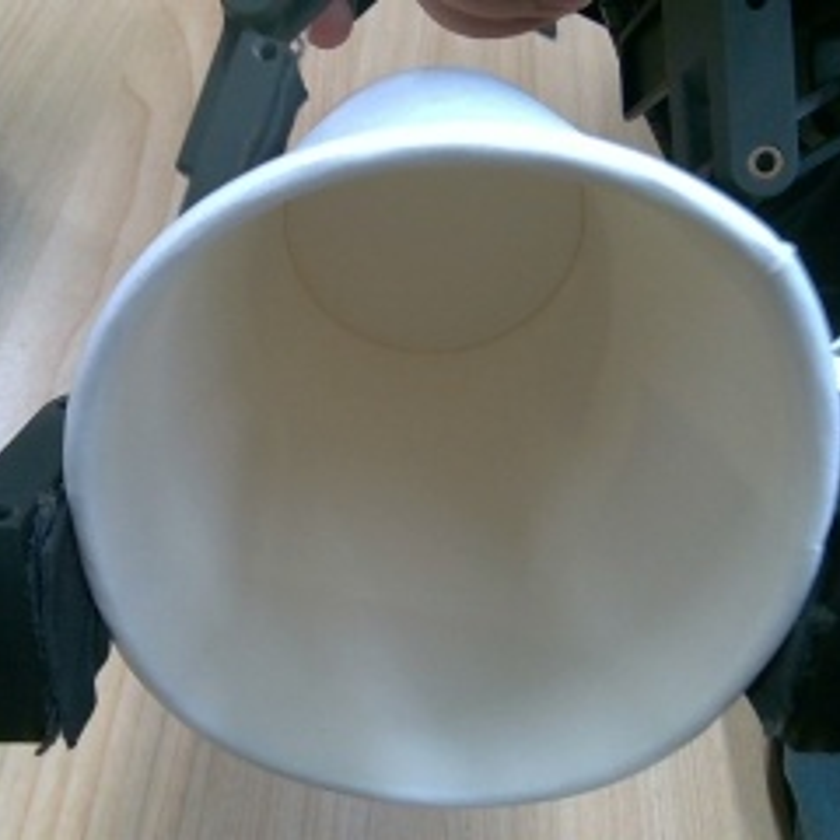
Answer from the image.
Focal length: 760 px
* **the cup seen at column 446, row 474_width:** 0.070 meters
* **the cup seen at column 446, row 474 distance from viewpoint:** 0.121 meters
